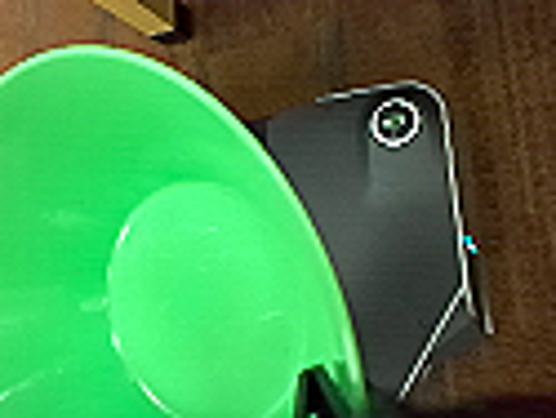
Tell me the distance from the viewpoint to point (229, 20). 90.0 cm
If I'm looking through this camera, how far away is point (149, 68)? 13.3 cm
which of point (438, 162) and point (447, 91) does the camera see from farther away Point (447, 91)
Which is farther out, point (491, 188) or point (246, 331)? Point (491, 188)
